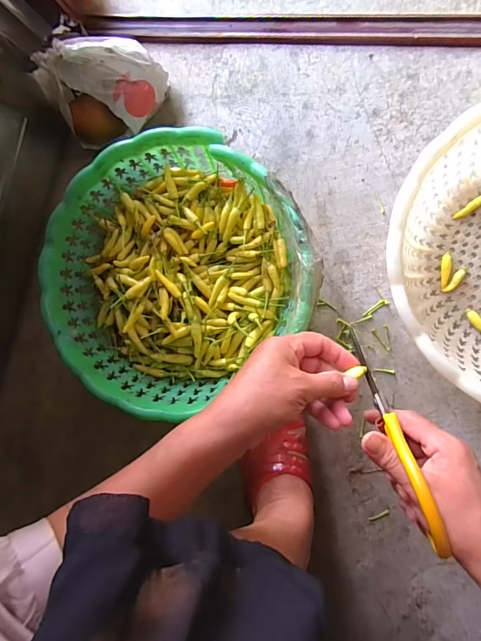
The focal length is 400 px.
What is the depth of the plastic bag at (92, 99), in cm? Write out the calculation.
Edges: (33, 74), (168, 75)
Real size ≈ 18.8 cm
Size in the image = √((168 - 33)² + (75 - 74)²) = 135 px
Distance = focal length · real size / size in the image = 400 · 18.8 / 135 = 55.7 cm
